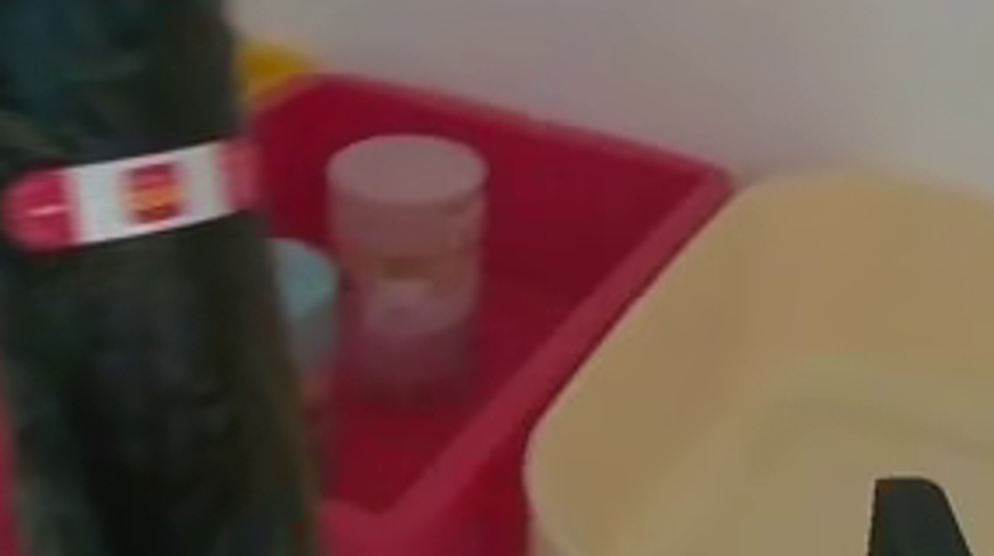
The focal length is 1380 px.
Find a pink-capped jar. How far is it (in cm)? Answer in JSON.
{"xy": [407, 204], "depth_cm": 41.9}
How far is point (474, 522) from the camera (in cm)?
33.4
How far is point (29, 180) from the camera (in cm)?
17.8
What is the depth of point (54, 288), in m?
0.180
